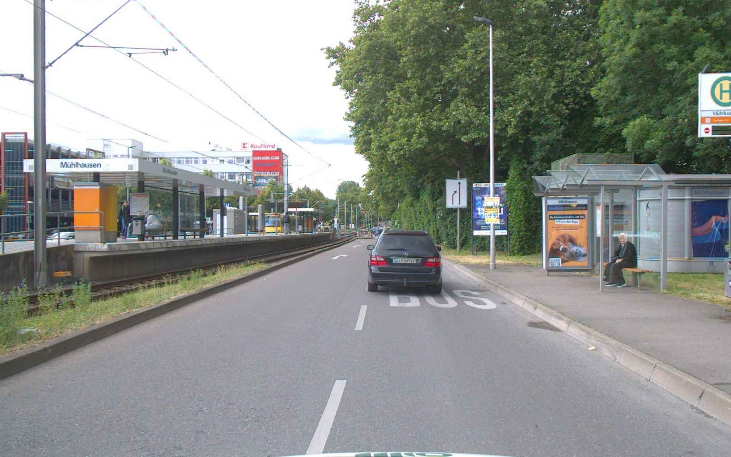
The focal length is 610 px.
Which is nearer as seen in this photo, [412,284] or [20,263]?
[412,284]

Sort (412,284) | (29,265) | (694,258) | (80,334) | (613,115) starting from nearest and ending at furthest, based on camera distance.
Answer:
1. (80,334)
2. (412,284)
3. (29,265)
4. (694,258)
5. (613,115)

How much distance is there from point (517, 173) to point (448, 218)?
26.1 feet

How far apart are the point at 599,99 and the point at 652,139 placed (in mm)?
3717

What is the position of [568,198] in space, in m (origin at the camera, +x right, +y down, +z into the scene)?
(5.69, -0.73, 17.75)

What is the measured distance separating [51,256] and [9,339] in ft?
36.0

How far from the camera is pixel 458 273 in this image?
70.1 feet

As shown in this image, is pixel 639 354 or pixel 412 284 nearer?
pixel 639 354

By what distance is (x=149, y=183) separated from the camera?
85.6ft

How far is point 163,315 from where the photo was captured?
1038 cm

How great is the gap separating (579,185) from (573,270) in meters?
3.79

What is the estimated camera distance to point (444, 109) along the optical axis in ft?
120

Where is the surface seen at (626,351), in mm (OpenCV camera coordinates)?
(3051, 1445, 7353)

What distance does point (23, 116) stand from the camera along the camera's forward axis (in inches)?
606

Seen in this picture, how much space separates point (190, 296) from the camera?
12038 millimetres

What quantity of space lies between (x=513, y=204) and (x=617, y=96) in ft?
24.2

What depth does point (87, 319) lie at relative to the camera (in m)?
9.00

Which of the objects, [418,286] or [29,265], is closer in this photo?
[418,286]

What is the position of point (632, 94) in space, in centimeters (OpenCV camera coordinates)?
(1101, -524, 2591)

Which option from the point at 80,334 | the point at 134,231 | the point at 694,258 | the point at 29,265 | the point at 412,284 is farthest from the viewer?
the point at 134,231

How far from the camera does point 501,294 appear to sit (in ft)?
48.8

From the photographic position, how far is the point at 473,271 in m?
20.0

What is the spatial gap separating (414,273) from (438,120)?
72.5ft
